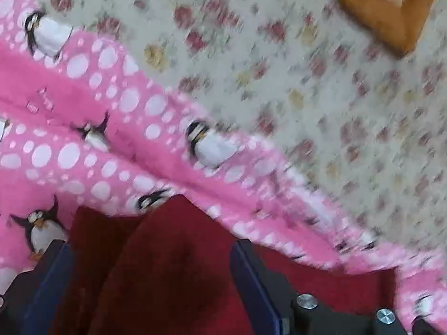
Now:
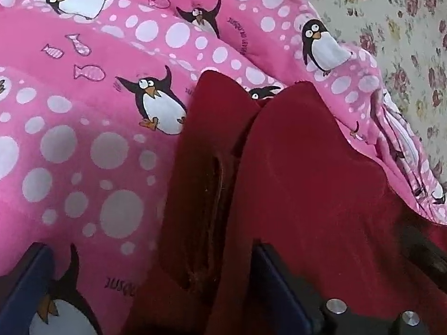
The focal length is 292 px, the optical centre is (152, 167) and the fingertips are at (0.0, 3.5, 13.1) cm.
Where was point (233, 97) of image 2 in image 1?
[103, 224]
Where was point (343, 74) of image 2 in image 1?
[234, 165]
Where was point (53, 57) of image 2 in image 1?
out of view
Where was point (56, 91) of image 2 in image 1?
out of view
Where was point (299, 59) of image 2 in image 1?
[186, 161]
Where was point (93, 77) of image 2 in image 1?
out of view
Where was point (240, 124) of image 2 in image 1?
[113, 243]
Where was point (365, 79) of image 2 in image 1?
[260, 164]
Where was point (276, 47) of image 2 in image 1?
[163, 151]
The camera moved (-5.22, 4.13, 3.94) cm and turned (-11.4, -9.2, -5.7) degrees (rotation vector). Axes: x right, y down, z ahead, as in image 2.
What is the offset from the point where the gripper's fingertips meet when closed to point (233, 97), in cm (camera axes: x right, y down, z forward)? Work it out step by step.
Match in image 1: (103, 224)
Lens distortion: small
Corrected for the turn = (103, 224) rotated by (11.4, 9.2, 5.7) degrees = (148, 162)
Parallax in x = 148 - 233 = -85 px
Pixels from centre = 148 - 152 = -4 px
Depth = (focal length * move right - pixels from centre * move ahead) / parallax = (292 * (-5.22) - (-4) * 3.94) / (-85) = (-1524.24 - (-15.76)) / (-85) = -1508.48 / (-85) = 17.7 cm
Right of the camera ≈ 5.1 cm
Down from the camera ≈ -4.4 cm
Offset = (right, down, depth) - fingertips = (5.1, -4.4, 17.7) - (0.0, 3.5, 13.1) = (5.1, -7.9, 4.6) cm
Would the fingertips close on that exact spot? no
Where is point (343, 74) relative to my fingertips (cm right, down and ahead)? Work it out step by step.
Match in image 1: (234, 165)
Lens distortion: too large to triangulate
Depth ≈ 22.3 cm
Right of the camera ≈ 18.0 cm
Down from the camera ≈ -8.8 cm
Offset = (right, down, depth) - fingertips = (18.0, -8.8, 22.3) - (0.0, 3.5, 13.1) = (18.0, -12.3, 9.2) cm
Would the fingertips close on that exact spot? no
